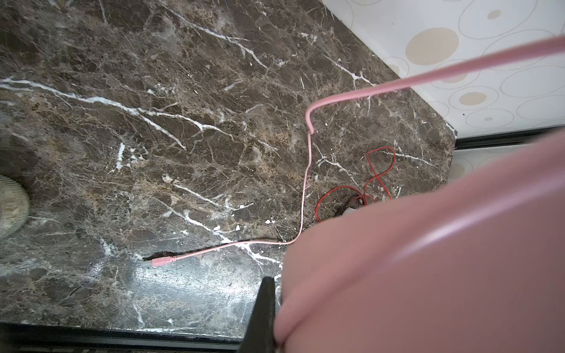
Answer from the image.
Work out how far the point at 344,141 is from the camera's viewpoint. Report lengths in cm. Roughly is fine.
Answer:
50
Tell me how far it is between the point at 256,191 and the point at 382,81. Report lengths in cm. Roughly is fine.
Answer:
46
How far back from the lens is the point at 116,212? Report lengths in cm. Roughly is fine.
Answer:
31
What distance is the point at 227,27 from the camera at? Report lengths in cm. Roughly is fine.
Answer:
37
Tell me how far into the scene the point at 382,81 sits, measured from the camera. Report lengths in cm. Roughly is fine.
Answer:
55
The point at 256,191 is less than 20cm from camera, true? (Y/N)
Answer:
N.
